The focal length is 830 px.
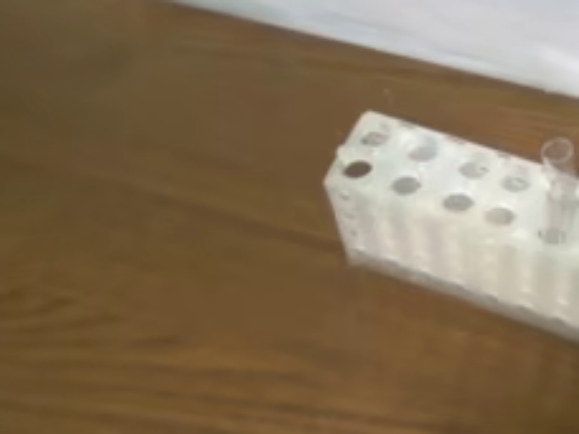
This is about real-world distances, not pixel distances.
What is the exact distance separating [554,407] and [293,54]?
336mm

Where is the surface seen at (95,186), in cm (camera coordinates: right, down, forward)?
(-12.7, -1.9, 62.1)

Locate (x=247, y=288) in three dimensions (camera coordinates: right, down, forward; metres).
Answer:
(-0.024, 0.046, 0.551)

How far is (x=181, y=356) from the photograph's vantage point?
0.533 metres

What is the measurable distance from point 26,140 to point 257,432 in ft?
0.946

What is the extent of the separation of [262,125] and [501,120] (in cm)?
17.0

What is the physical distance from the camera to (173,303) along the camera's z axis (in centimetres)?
55.6

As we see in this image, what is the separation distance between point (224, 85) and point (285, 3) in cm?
7.7

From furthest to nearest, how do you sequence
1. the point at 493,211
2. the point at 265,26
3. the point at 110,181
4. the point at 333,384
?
the point at 265,26 > the point at 110,181 > the point at 333,384 > the point at 493,211

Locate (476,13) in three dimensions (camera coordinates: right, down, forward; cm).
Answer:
(12.7, -13.9, 57.2)

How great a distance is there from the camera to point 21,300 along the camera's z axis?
1.903ft

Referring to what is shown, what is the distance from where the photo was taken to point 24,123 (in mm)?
666

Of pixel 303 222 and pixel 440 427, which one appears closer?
pixel 440 427

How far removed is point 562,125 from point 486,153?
0.482 feet

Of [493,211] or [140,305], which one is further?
[140,305]

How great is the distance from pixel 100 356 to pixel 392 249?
192 millimetres

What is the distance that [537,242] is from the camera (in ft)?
1.404

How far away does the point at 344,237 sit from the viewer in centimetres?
51.7

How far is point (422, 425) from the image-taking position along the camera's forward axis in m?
0.473

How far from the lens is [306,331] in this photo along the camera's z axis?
52.4 centimetres

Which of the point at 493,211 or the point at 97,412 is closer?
the point at 493,211

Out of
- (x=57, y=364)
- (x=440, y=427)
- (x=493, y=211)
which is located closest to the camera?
(x=493, y=211)

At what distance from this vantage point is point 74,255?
1.940 feet
